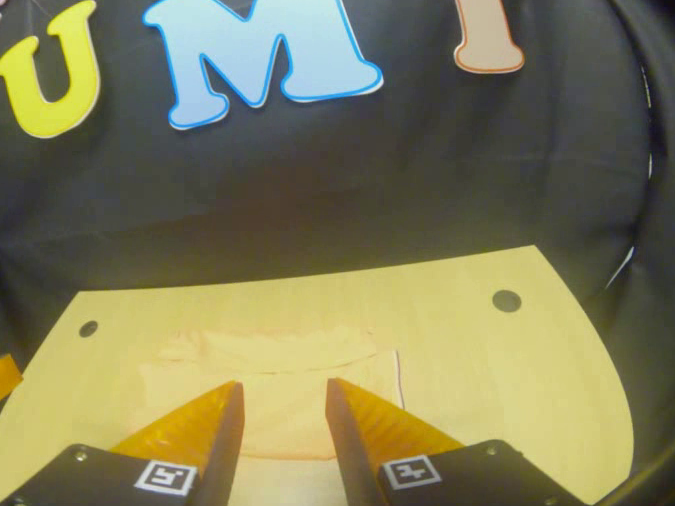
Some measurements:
How far back from the lens is the surface at (148, 202)? (in cm) Number only.
Answer: 58.7
How far back from the lens is the surface at (152, 313)? (in cm) Number only.
Answer: 62.6
How far back from the lens is the surface at (44, 240)? (in cm) Number only.
Answer: 61.5
How far back from the lens is the surface at (401, 201)? (in cm) Number only.
Answer: 62.4
How far back from the lens is the surface at (409, 298)? (in cm) Number only.
Answer: 62.1
